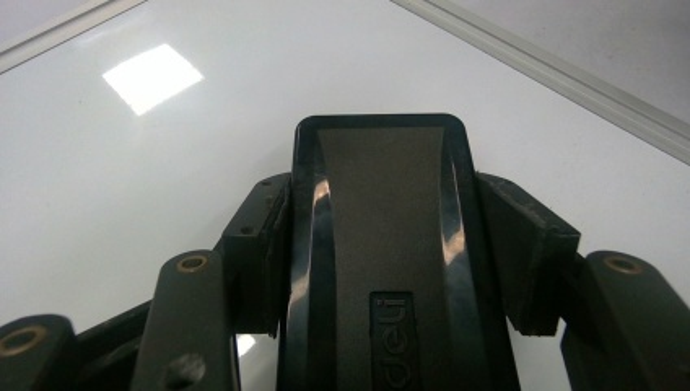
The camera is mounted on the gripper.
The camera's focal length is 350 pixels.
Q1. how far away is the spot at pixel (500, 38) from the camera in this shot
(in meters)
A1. Estimated at 0.177 m.

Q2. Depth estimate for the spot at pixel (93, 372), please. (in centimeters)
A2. 5.8 cm from the camera.

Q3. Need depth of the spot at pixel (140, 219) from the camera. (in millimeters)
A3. Roughly 127 mm.

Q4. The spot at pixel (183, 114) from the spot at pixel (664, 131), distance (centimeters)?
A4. I'd say 20.3 cm.

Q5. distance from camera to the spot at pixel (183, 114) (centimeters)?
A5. Somewhere near 15.1 cm.

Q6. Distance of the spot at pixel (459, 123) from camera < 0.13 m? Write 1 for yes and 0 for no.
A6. 1

